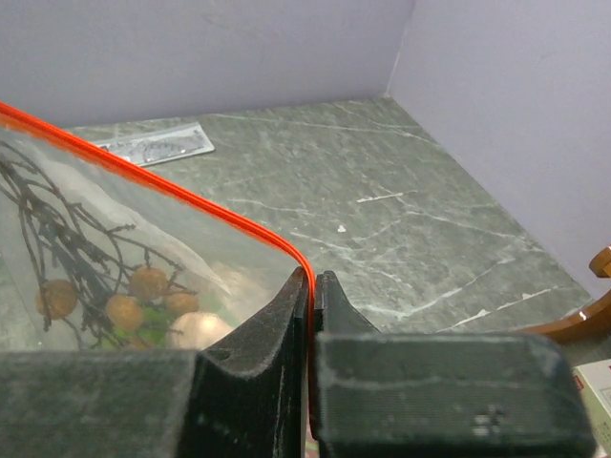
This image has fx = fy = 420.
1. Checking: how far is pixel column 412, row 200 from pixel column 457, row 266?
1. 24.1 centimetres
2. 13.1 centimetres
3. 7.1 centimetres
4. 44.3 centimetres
2. 13.1 centimetres
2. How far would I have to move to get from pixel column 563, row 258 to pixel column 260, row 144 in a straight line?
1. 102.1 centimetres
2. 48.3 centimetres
2. 48.3 centimetres
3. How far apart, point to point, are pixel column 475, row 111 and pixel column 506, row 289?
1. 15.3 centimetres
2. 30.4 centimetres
2. 30.4 centimetres
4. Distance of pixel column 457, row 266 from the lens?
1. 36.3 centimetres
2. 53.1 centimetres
2. 53.1 centimetres
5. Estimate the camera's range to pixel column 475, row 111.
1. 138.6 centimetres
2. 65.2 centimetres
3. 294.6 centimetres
2. 65.2 centimetres
